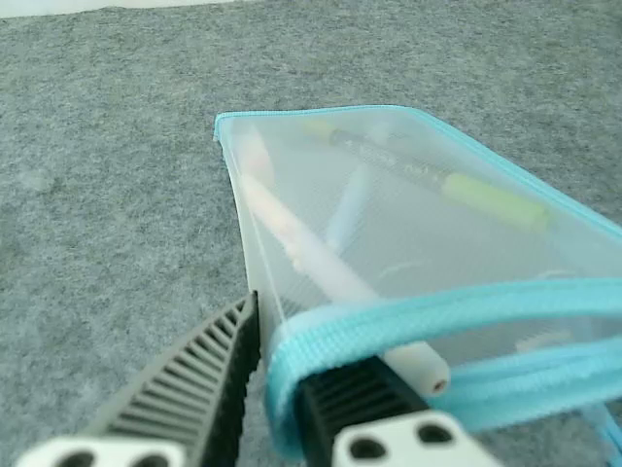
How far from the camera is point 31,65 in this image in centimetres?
29.0

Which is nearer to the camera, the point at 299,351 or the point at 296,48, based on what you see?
the point at 299,351

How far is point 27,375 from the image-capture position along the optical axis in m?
0.186

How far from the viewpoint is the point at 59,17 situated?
31.9cm

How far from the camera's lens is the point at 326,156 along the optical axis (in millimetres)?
231

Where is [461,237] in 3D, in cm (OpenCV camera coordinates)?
(6.4, 0.0, 18.8)

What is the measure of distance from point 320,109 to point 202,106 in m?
0.071

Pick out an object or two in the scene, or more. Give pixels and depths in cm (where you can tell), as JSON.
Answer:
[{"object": "pale pen", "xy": [311, 248]}, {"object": "green-tipped marker", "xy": [457, 179], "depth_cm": 22.1}, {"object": "pouch", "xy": [408, 224], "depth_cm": 19.2}]

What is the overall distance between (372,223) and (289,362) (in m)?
0.105

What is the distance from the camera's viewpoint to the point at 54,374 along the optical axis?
185mm

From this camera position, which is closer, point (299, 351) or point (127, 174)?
point (299, 351)

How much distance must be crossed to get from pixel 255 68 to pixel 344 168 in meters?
0.112

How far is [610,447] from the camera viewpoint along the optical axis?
0.164m

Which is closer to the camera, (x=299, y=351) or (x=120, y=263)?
(x=299, y=351)

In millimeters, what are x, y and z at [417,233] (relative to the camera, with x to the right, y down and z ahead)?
(45, -2, 188)

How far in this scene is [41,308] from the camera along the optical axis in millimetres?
201

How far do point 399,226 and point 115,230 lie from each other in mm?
140

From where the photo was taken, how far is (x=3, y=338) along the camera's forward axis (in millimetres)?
194
